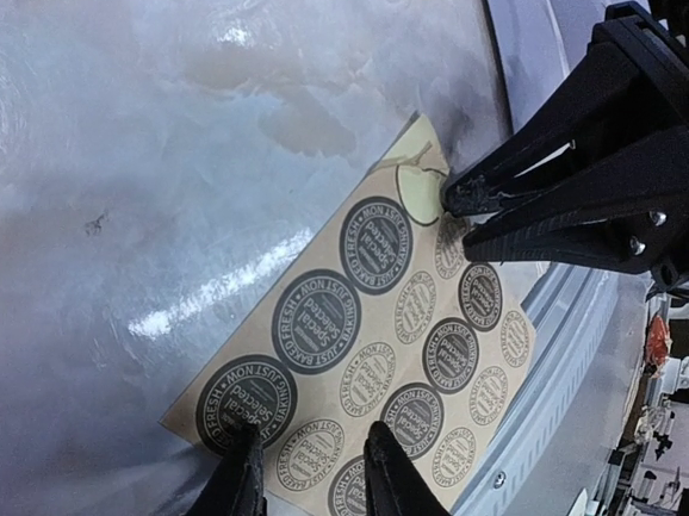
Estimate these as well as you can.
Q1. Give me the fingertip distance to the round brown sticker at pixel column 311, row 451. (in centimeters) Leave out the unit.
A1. 1.7

